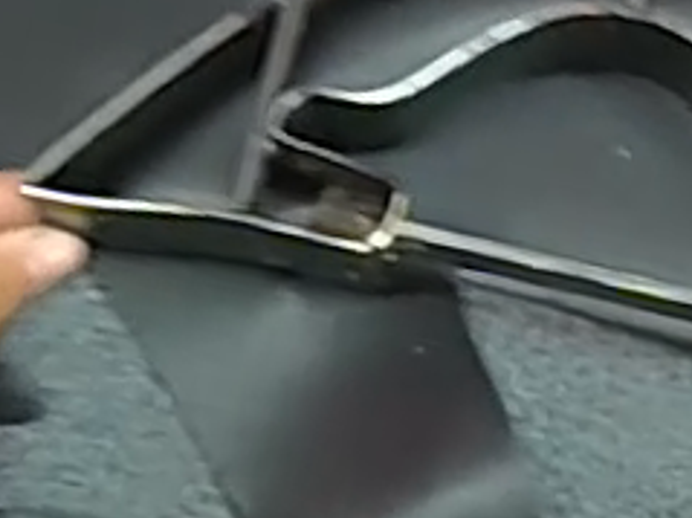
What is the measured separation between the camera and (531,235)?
1.437ft

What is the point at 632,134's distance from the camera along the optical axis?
447 mm

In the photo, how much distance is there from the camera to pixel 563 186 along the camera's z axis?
1.453ft

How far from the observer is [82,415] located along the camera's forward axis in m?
0.434

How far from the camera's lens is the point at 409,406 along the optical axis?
42.1 centimetres

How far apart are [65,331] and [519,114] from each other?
13.2 cm

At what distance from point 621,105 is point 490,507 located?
11.7cm

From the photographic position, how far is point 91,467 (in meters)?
0.431

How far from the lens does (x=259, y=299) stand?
1.445ft

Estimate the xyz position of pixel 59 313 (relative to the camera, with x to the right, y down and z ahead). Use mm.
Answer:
(-73, 14, 443)

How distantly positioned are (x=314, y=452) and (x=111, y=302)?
6.7 cm

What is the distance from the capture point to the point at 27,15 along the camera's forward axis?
0.488m

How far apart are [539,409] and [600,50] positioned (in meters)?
0.100

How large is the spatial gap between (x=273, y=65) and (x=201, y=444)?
0.097 m

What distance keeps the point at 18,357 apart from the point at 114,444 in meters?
0.035

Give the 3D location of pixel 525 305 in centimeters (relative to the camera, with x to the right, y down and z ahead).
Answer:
(4.6, 1.2, 43.2)

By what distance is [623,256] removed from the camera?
0.435m

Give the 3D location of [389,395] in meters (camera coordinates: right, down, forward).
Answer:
(0.011, 0.034, 0.423)
